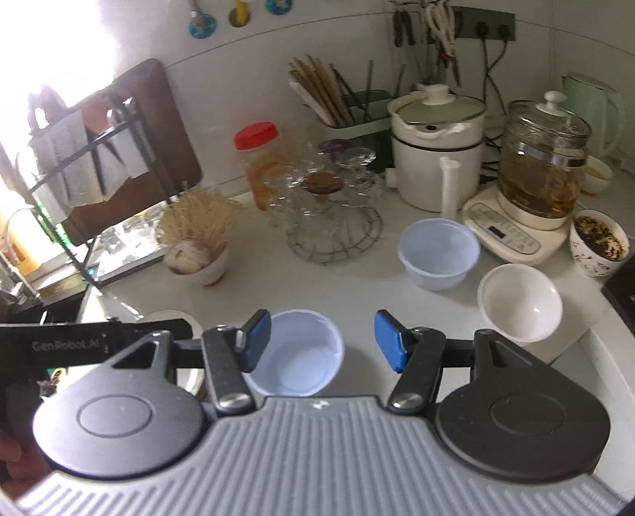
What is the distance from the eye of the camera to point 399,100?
0.49 m

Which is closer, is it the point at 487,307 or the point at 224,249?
the point at 487,307

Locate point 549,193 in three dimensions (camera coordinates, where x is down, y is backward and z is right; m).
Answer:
(-0.077, -0.338, 0.339)

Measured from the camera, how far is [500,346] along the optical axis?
0.07 metres

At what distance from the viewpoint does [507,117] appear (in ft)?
1.17

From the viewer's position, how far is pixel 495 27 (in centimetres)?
51.7

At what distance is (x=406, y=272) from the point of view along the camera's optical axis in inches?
16.87

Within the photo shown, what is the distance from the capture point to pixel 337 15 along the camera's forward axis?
474 mm

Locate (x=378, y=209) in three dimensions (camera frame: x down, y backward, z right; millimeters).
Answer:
(-67, -548, 107)

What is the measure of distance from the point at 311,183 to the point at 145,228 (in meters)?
0.42

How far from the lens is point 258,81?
53.3cm

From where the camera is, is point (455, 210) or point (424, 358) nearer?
point (424, 358)

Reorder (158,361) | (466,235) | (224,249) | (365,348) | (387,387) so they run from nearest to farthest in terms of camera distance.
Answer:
(158,361) → (387,387) → (365,348) → (466,235) → (224,249)

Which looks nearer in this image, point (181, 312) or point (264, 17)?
point (181, 312)

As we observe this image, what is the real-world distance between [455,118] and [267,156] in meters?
0.35

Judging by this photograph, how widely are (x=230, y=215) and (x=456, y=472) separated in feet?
1.53

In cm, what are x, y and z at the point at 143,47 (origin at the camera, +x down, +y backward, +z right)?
(-40.1, -41.6, -36.2)

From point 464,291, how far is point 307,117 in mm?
473

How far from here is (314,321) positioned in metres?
0.36

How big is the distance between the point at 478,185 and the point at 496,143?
0.972 feet

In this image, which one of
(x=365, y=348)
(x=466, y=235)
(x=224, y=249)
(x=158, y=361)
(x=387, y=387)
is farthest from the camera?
(x=224, y=249)

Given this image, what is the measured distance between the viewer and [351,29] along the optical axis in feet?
1.64

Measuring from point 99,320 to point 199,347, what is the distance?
0.59 metres
